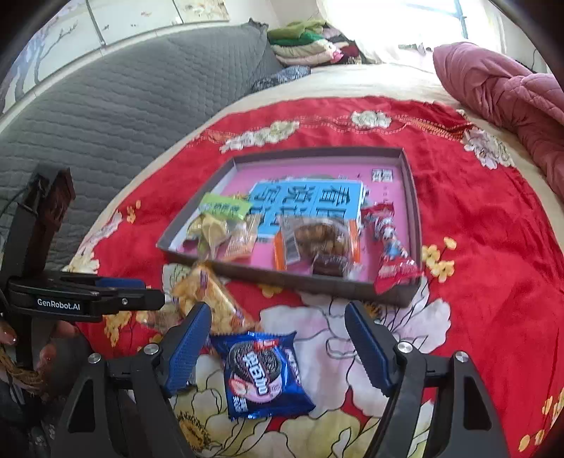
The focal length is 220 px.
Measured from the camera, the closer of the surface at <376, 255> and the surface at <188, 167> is the surface at <376, 255>.
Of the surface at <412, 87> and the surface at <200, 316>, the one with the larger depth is the surface at <412, 87>.
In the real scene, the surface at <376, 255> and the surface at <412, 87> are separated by 84 centimetres, point to point.
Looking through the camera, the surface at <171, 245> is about 28 centimetres away.
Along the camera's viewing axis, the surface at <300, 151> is 33 centimetres out.
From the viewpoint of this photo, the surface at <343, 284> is 16 centimetres away.
